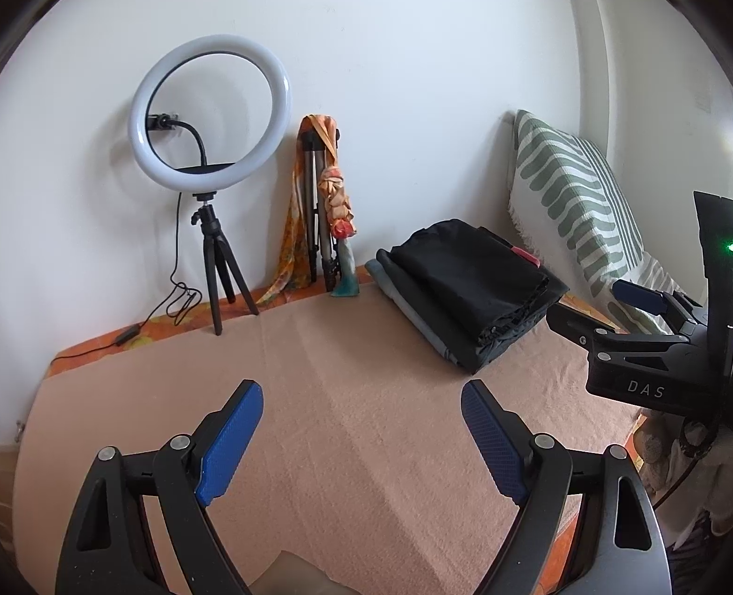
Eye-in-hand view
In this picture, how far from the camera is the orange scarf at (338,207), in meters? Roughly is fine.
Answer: 0.45
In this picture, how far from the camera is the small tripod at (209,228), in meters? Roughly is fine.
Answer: 0.38
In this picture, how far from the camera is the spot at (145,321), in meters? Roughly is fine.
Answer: 0.46
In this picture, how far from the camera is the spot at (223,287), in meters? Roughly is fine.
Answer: 0.48
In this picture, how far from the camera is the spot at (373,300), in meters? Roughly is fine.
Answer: 0.51
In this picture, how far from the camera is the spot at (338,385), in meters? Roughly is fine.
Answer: 0.35
